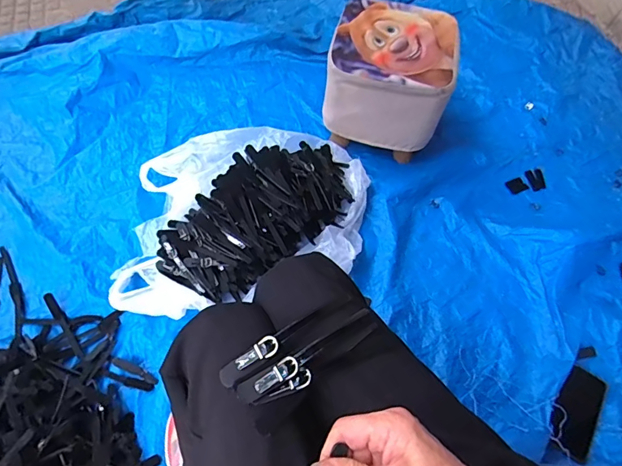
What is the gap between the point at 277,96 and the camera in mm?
1150

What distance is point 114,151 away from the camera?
103.4cm

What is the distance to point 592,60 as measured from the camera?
1.222 m

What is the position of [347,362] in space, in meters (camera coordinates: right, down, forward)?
(0.034, 0.120, 0.398)

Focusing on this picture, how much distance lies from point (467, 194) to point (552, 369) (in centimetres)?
41.6

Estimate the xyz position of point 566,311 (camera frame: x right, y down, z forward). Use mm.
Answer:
(514, 158, 856)

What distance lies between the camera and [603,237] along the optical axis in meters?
0.937

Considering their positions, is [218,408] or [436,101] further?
[436,101]

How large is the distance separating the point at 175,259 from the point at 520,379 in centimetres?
69.1

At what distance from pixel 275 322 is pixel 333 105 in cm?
61.5

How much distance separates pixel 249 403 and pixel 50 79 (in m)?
1.083

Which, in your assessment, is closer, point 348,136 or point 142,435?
point 142,435

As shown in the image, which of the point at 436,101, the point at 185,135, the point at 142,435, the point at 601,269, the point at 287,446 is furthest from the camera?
the point at 185,135

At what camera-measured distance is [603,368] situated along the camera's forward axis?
824 mm

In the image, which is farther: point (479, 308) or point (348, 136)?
point (348, 136)

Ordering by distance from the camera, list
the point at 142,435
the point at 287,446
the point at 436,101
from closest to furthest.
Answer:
the point at 287,446 < the point at 142,435 < the point at 436,101

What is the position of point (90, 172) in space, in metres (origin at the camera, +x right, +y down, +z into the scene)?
(-0.516, -0.141, 1.008)

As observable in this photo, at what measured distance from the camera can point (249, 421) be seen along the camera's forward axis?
1.207 feet

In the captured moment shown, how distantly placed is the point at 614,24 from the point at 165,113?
1.396 m

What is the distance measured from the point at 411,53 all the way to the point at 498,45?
0.540 metres

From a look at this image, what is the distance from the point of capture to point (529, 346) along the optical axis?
2.732ft

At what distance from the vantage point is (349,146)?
103.4cm

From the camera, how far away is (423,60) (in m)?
0.872
